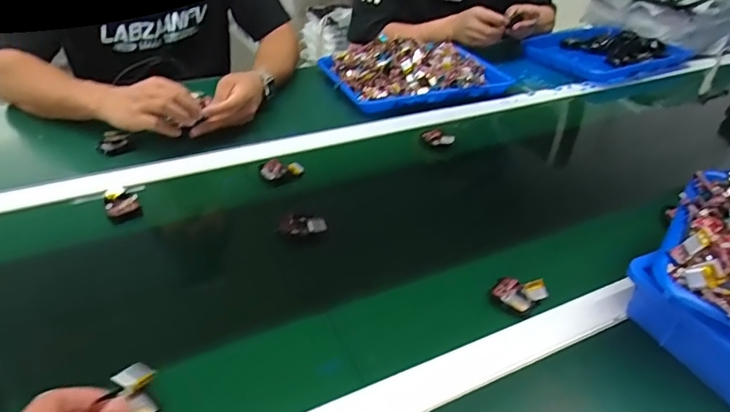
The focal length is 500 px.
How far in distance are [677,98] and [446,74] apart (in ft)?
2.407

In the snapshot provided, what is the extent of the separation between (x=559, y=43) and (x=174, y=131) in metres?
0.925

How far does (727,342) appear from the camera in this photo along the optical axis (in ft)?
1.323

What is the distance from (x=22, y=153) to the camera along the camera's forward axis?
87.8 centimetres

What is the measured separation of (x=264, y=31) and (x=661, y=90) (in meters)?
0.978

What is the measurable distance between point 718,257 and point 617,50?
0.830 meters

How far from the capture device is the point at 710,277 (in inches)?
16.15

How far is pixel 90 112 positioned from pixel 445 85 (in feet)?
1.894

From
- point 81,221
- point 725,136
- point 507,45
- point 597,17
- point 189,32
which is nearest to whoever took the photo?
point 81,221

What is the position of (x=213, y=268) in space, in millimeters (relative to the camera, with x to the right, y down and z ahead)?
(-341, 140, 1118)

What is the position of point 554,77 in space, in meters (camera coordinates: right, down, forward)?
(0.413, -0.281, 1.082)

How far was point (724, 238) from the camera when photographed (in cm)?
42.9

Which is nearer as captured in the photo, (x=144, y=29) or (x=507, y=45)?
(x=144, y=29)

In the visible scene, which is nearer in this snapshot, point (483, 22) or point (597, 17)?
point (483, 22)

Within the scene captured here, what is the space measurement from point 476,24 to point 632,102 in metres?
0.534

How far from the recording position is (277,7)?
1.011m

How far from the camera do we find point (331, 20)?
227.1cm

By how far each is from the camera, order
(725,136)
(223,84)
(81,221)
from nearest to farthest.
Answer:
(223,84) < (81,221) < (725,136)

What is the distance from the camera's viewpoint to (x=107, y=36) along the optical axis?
92.4 cm

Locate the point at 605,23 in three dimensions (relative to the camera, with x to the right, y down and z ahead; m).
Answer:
(0.645, -0.488, 1.327)

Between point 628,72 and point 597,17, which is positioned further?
point 597,17

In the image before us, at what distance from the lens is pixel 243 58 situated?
117.0 cm

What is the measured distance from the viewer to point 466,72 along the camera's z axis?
3.188 ft
